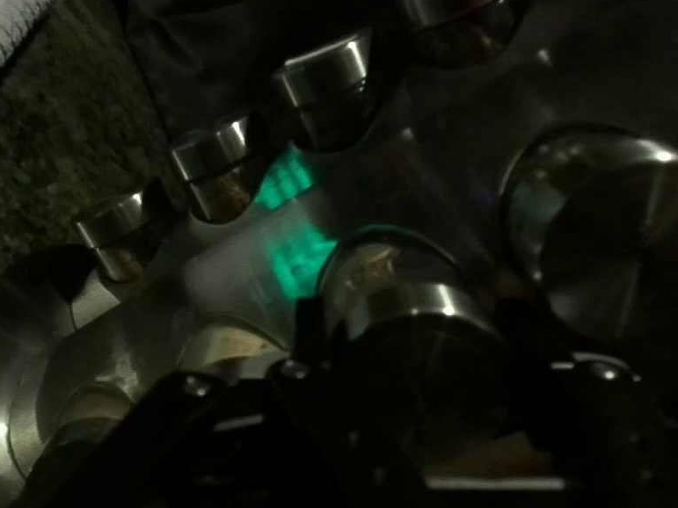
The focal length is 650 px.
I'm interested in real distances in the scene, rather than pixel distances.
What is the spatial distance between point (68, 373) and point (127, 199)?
0.077 m

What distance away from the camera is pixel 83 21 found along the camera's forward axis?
19.12 inches

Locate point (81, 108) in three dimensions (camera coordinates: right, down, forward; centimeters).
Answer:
(-17.5, -9.9, 42.8)

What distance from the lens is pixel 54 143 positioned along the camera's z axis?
38.1cm

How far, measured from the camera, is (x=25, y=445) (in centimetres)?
23.0

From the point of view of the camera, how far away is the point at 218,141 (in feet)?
0.831

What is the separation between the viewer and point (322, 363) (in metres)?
0.129

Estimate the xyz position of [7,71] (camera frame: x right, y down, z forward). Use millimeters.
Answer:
(-199, -110, 376)

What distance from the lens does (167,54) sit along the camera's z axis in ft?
1.900

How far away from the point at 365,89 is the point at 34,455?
185 mm

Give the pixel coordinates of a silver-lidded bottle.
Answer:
(376,268)

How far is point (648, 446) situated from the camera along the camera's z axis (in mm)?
98

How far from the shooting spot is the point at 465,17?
23.1 cm

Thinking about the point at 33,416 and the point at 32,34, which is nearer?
the point at 33,416

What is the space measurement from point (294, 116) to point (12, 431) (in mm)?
160

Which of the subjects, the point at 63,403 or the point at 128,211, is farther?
the point at 128,211

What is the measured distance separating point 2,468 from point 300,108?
172mm

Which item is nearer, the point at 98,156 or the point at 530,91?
the point at 530,91
